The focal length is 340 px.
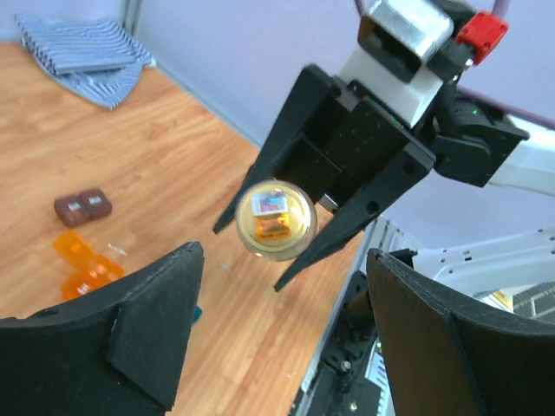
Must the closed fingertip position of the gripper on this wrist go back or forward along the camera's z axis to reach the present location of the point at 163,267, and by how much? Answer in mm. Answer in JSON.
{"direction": "back", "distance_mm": 38}

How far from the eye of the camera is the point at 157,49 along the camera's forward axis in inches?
31.92

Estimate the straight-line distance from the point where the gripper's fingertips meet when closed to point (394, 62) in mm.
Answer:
126

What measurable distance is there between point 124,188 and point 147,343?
0.454 meters

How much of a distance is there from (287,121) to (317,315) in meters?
0.377

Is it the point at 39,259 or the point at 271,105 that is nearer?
the point at 39,259

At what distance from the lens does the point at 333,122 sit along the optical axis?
23.1cm

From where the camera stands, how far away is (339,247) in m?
0.257

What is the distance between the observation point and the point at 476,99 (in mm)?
302

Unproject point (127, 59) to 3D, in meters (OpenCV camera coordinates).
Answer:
(-0.302, -0.294, 0.650)

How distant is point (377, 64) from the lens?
207mm

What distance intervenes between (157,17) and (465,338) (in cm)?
90.4

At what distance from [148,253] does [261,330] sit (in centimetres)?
18.4

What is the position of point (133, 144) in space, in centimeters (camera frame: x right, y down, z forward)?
(-24.7, -11.1, 55.9)

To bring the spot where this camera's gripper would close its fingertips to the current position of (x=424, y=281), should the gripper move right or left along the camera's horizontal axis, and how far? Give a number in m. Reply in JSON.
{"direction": "right", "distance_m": 0.044}

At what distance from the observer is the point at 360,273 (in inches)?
24.27

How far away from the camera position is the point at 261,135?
81.7 cm

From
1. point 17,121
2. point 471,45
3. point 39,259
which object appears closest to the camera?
point 471,45

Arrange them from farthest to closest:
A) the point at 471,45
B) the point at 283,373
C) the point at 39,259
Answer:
the point at 283,373, the point at 39,259, the point at 471,45

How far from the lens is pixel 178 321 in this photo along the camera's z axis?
118mm

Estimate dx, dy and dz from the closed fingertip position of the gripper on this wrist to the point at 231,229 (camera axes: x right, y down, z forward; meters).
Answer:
(-0.083, 0.011, 0.397)

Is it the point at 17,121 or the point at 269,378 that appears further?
the point at 17,121

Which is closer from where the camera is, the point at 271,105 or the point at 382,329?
the point at 382,329

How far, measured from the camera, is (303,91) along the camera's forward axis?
21.1 cm

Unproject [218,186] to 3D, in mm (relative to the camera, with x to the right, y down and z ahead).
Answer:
(-112, -43, 593)

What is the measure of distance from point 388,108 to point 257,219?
0.115m

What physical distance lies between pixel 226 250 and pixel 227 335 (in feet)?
0.432
